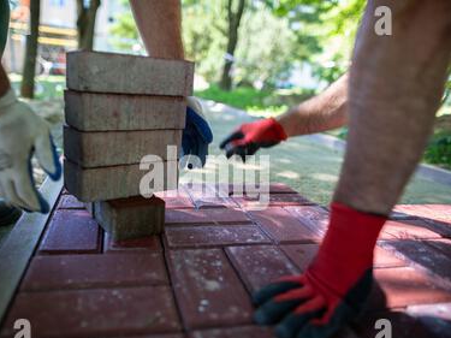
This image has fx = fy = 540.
Query: Hey, how wide's the stack of paving stone seen at (124, 136)? Give it in metres. Digits only.
Result: 0.168
Query: At what distance from the camera does the red paving stone seen at (92, 313) appear? Give it in metres. Digits only.
Result: 0.649
Query: Between the stack of paving stone seen at (124, 136) and the red paving stone seen at (92, 313), which object is physically bigger?
Result: stack of paving stone
